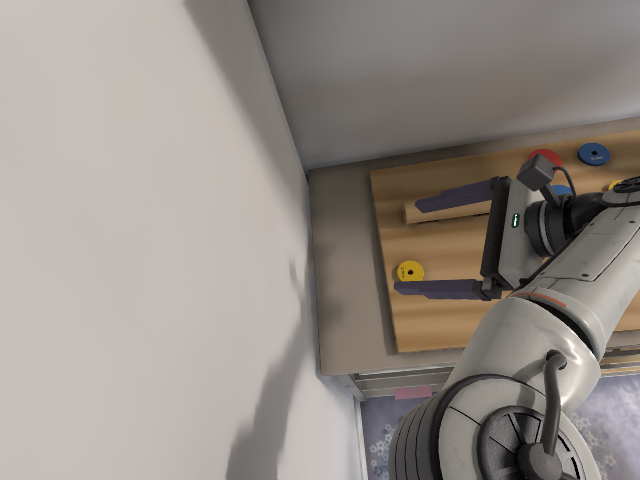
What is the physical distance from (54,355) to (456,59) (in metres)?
0.639

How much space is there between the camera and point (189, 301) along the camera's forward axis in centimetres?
22.3

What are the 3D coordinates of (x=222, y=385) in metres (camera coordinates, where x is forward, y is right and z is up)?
(0.252, -0.066, -0.099)

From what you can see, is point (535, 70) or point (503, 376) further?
point (535, 70)

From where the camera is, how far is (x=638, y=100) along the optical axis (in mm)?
686

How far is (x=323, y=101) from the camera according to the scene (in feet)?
2.099

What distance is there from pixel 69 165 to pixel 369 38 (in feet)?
1.673

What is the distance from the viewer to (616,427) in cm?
118.1

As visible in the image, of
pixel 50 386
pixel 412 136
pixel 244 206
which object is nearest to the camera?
pixel 50 386

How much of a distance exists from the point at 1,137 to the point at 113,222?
5.4 centimetres

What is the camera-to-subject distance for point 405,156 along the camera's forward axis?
2.517 ft

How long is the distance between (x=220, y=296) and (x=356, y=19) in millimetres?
446

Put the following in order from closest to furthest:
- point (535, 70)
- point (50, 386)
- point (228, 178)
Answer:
point (50, 386) < point (228, 178) < point (535, 70)

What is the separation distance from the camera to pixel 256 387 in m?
0.319

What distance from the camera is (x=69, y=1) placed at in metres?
0.156

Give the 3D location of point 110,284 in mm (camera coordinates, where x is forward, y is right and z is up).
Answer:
(157, -89, -19)

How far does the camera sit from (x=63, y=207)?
0.138 m

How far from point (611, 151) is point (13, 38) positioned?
2.785 feet

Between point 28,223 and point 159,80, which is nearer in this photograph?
point 28,223

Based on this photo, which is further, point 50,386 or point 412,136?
point 412,136

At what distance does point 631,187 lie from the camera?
333 mm

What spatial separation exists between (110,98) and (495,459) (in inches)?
9.49

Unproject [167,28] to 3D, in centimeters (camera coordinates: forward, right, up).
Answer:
(24.4, -10.0, 13.9)
